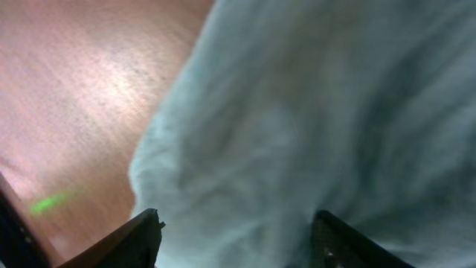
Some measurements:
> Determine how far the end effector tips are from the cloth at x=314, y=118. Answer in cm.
6.3
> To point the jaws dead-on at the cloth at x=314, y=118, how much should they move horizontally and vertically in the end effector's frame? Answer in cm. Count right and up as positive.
(3.9, 2.8)
